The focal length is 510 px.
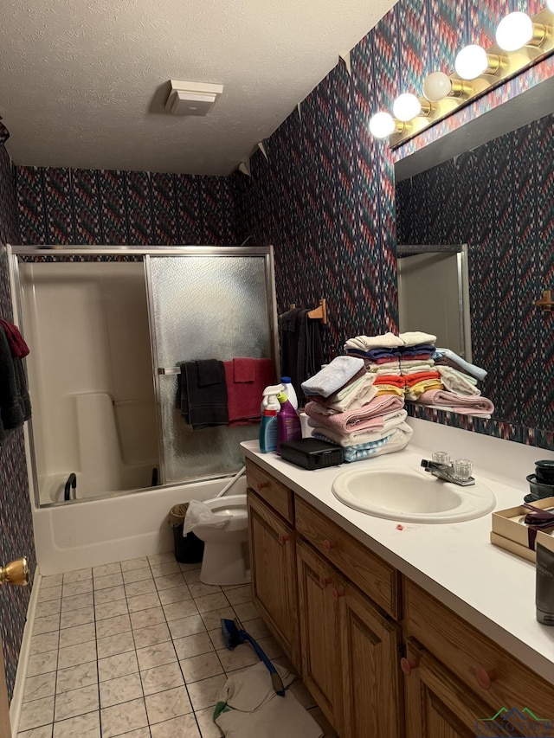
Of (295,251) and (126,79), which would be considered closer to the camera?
(126,79)

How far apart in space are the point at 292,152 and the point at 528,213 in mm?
1696

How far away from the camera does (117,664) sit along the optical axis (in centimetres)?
203

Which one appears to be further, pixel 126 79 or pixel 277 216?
pixel 277 216

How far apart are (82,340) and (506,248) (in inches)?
120

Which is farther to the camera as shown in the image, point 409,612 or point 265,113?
point 265,113

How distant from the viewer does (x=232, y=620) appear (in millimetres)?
2217

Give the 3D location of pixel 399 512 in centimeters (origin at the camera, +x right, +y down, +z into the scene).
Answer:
(29, 34, 123)

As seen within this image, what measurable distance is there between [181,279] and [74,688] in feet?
6.52

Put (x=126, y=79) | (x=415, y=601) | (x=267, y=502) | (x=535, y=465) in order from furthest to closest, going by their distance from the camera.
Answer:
1. (x=126, y=79)
2. (x=267, y=502)
3. (x=535, y=465)
4. (x=415, y=601)

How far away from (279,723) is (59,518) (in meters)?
1.71

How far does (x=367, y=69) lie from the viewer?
2057 millimetres

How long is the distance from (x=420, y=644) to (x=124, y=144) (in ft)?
9.84

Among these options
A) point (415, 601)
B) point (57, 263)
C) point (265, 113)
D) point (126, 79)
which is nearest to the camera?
point (415, 601)

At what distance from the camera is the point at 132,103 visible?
2.51 m

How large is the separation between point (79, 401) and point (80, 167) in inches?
62.2

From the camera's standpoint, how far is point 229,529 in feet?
8.12

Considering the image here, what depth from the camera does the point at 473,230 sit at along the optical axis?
155 cm

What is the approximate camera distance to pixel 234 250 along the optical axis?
9.91 ft

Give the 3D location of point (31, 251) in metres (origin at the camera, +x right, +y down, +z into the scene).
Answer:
(-1.30, -0.62, 2.71)

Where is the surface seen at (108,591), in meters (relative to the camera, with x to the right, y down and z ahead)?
(-0.86, 1.13, 2.60)

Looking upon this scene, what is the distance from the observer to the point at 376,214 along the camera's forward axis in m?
2.07

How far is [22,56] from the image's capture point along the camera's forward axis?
2.05 meters
